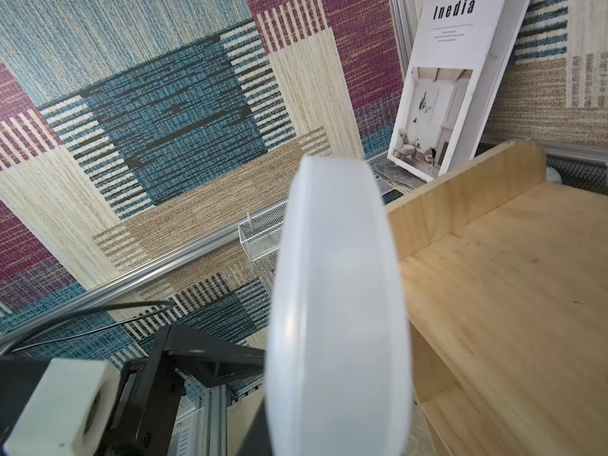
Judging by eye, the spot at pixel x=42, y=200 is 21.4 inches from the camera.
Judging by eye, the spot at pixel x=117, y=117 is 20.8 inches from the camera.
Judging by eye, the spot at pixel x=513, y=181 is 10.4 inches from the camera.
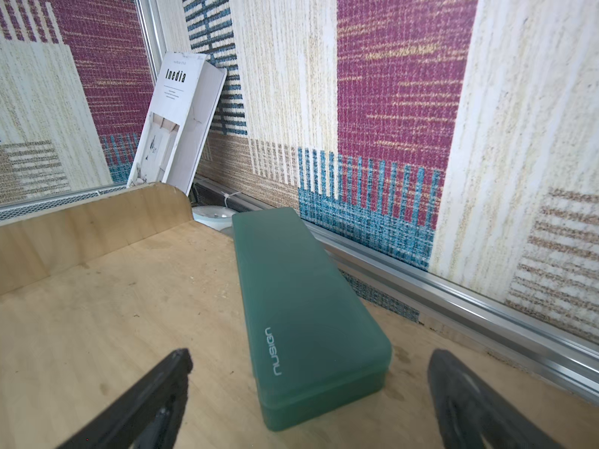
Judging by eye, the spot at pixel x=379, y=429 is 4.7 inches from the camera.
Judging by eye, the spot at pixel x=143, y=104 is 24.1 inches from the camera.
Judging by eye, the spot at pixel x=238, y=165 is 20.0 inches from the camera.
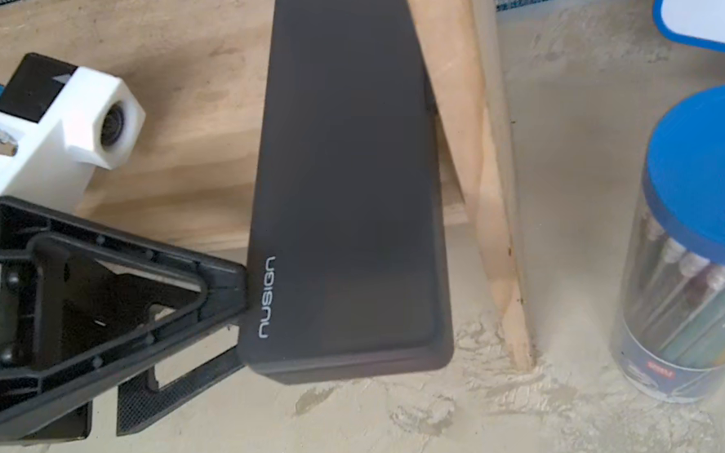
Judging by eye, the spot at pixel x=429, y=277 is 7.0 inches from the camera.
Judging by eye, the spot at pixel x=635, y=22 is 19.4 inches from the camera.
Judging by eye, the spot at pixel x=630, y=292 is 11.2 inches from the camera.
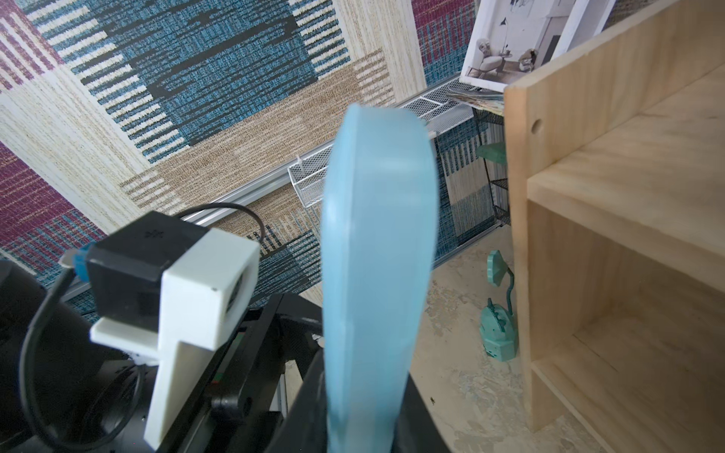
Judging by eye, the spot at pixel x=278, y=126 is 19.0 inches from the camera.
Judging by eye, the spot at pixel x=637, y=95 is 6.1 inches from the camera.
Judging by eye, the spot at pixel x=84, y=235 is 17.9 inches from the camera.
